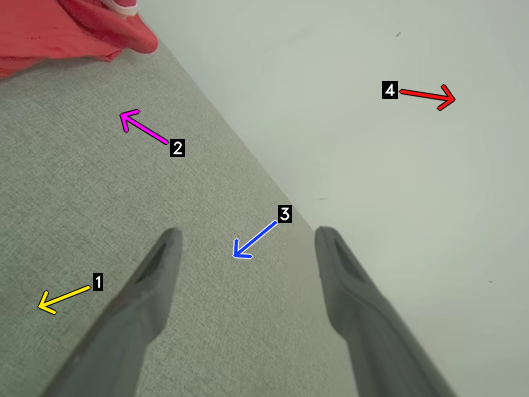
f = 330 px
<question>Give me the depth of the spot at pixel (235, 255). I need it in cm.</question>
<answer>approximately 28.2 cm</answer>
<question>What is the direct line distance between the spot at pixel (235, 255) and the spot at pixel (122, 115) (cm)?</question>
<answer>approximately 14.5 cm</answer>
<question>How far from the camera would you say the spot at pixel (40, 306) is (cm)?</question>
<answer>approximately 14.2 cm</answer>
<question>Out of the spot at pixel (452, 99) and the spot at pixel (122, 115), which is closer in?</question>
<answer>the spot at pixel (122, 115)</answer>
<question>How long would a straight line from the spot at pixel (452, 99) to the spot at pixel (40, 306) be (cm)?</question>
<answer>approximately 64.4 cm</answer>
